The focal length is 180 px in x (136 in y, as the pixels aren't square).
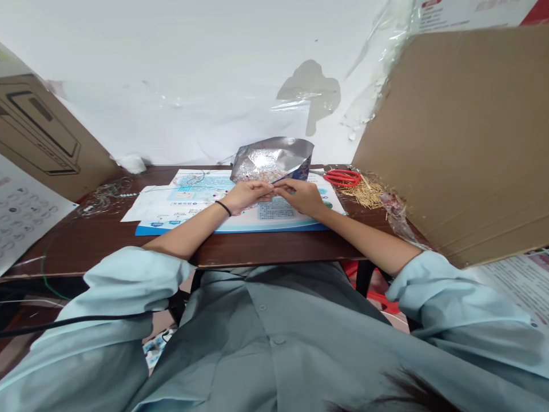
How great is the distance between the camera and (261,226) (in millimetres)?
368

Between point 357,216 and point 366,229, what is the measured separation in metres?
0.10

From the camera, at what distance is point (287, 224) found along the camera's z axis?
370 mm

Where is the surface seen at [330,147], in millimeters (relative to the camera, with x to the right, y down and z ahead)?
(166, -229, 529)

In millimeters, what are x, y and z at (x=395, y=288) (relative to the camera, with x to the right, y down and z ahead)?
(185, 165, 265)

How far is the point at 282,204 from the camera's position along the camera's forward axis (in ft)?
1.39

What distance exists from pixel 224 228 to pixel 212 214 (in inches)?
2.05

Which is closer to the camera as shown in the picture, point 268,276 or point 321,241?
point 321,241

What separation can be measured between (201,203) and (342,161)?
0.45 m

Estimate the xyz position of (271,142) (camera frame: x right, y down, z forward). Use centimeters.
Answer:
(-0.8, -23.0, 49.9)

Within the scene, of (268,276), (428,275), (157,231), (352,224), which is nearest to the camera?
(428,275)

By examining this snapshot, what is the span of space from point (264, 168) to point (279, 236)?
27.5 centimetres

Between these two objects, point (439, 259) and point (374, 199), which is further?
point (374, 199)

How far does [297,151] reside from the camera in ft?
1.68

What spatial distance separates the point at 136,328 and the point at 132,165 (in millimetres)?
496

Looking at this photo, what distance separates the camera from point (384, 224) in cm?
37.5

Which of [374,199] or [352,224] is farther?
[374,199]

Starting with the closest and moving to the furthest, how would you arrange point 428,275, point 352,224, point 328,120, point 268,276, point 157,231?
1. point 428,275
2. point 352,224
3. point 157,231
4. point 268,276
5. point 328,120

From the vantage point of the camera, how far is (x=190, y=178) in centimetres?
50.4

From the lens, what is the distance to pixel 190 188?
47.3cm

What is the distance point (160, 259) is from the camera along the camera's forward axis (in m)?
0.25

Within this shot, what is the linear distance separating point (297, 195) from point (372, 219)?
0.19 m

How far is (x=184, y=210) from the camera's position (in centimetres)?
41.2
